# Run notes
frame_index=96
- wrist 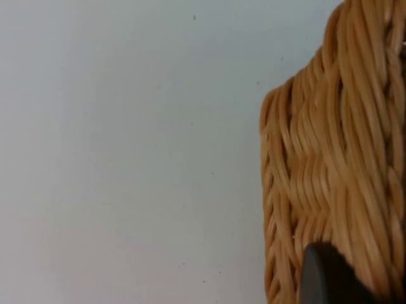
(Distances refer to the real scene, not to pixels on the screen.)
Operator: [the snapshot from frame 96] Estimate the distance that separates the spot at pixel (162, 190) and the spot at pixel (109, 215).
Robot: About 29 millimetres.
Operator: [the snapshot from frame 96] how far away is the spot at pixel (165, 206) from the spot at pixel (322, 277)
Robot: About 117 millimetres.
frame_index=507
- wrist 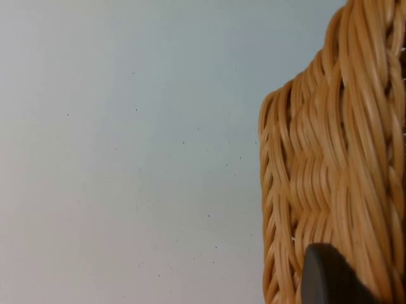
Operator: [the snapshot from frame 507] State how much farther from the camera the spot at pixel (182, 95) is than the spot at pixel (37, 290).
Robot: About 114 millimetres.
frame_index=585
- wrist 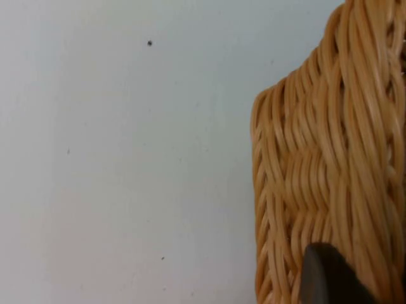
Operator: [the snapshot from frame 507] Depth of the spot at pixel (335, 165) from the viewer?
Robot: About 115 millimetres.
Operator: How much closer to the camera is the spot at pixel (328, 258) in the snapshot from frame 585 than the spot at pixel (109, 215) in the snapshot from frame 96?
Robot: 88 millimetres.
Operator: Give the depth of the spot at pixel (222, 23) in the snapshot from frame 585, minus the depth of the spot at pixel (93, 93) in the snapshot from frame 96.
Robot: 32 millimetres.
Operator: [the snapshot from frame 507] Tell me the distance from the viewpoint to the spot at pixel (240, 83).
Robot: About 390 millimetres.
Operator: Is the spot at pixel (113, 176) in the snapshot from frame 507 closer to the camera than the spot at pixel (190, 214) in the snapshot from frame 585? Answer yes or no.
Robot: No.
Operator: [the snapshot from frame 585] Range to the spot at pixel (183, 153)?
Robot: About 204 millimetres.
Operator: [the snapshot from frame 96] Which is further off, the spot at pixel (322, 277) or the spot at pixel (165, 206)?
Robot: The spot at pixel (165, 206).
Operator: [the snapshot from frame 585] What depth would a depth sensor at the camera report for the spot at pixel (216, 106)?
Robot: About 217 millimetres.
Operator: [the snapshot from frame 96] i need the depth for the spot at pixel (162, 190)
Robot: About 202 millimetres.
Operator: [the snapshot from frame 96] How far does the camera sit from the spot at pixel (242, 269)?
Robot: About 212 millimetres.
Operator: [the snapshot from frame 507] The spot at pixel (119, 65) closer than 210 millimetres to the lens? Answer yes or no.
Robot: No.
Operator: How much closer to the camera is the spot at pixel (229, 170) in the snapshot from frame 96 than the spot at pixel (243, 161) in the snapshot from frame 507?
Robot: 149 millimetres.
